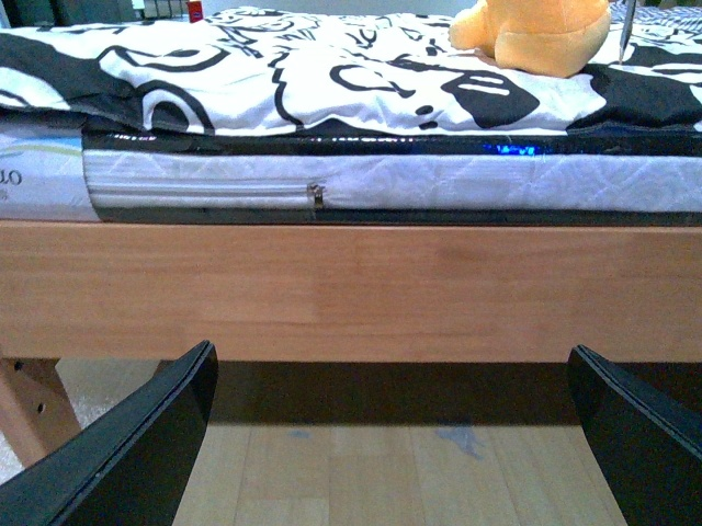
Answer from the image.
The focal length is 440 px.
[request] Give a pixel on a white quilted mattress, and its distance along the optical axis in centimeters.
[reply] (494, 181), 39 cm
[request] Say how far the spot at pixel (255, 492) is from the spot at pixel (158, 221). Answer in centimeters. No need to be exact. Tell me briefly.
[reply] Around 43 cm.
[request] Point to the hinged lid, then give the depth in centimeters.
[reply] I can't see the hinged lid here.
[request] depth of the spot at pixel (643, 93)
Answer in centimeters. No need to be exact. Answer in a sentence.
[reply] It's roughly 40 cm from the lens.
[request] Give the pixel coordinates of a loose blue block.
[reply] This image doesn't seem to have a loose blue block in it.
